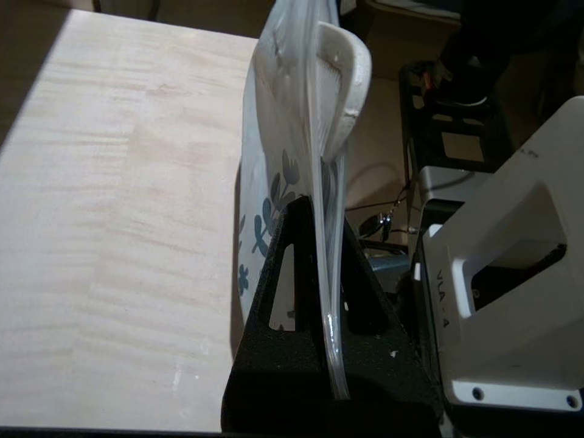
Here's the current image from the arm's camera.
<question>the surface at <90, 358> or the surface at <522, 235> nearer to camera</question>
<answer>The surface at <90, 358>.</answer>
<question>quick q: the surface at <80, 401> under 300 mm from the cam?</question>
<answer>Yes.</answer>
<question>What's the depth to the surface at <39, 375> (mm)?</question>
<answer>~199 mm.</answer>
<question>I'd like to know the distance between the surface at <421, 151> and the surface at <544, 252>. Measure in mm.</question>
<answer>~194 mm.</answer>
<question>Q: distance between the surface at <39, 375> and the surface at <80, 401> (mm)?</question>
<answer>~26 mm.</answer>
